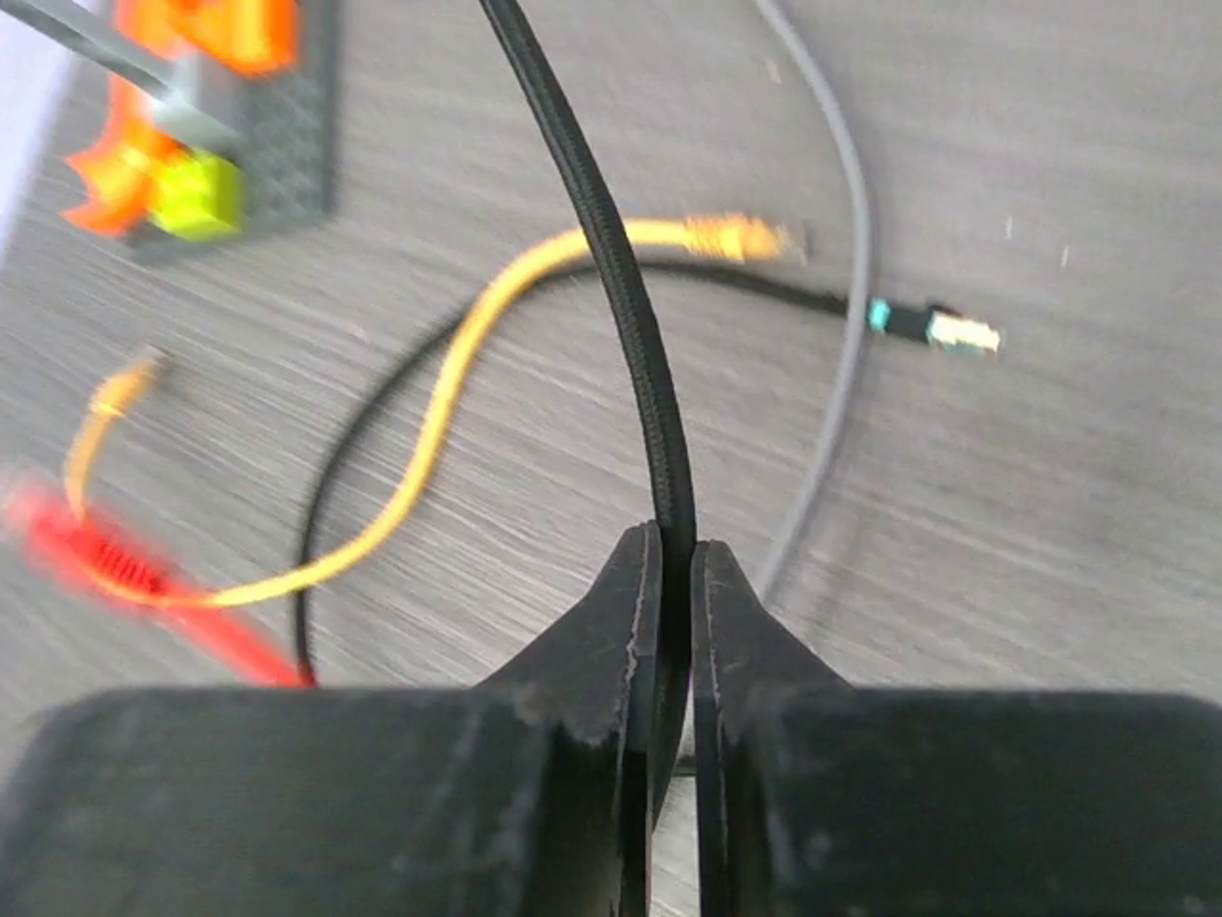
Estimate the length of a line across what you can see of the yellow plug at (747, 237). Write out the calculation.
True span: about 3.9 cm
Endpoints: (688, 237), (795, 237)
Span in pixels = 795 - 688 = 107 px
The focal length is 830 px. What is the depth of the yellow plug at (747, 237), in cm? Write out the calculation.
Distance = focal length * true span / span in pixels = 830 * 3.9 / 107 = 30.3 cm
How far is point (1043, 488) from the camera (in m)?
0.264
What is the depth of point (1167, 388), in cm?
25.5
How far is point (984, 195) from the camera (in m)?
0.282
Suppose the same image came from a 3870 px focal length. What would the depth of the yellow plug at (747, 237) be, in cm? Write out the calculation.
Distance = focal length * true span / span in pixels = 3870 * 3.9 / 107 = 141.1 cm
